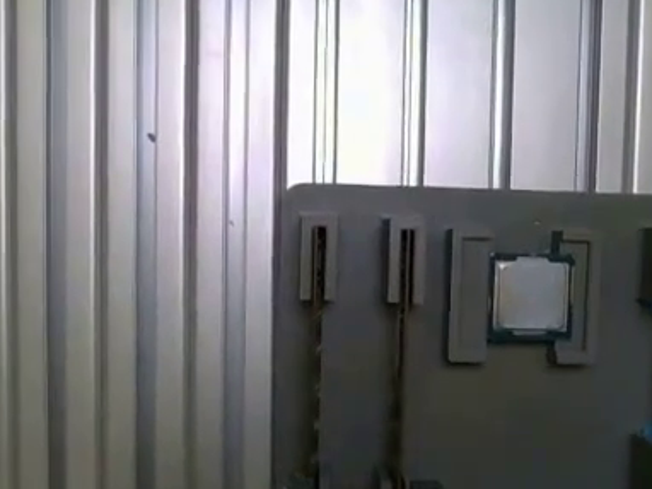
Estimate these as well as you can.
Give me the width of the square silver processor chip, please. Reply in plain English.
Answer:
0.033 meters, roughly.
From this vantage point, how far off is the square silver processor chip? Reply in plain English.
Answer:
I'd say 0.284 meters.
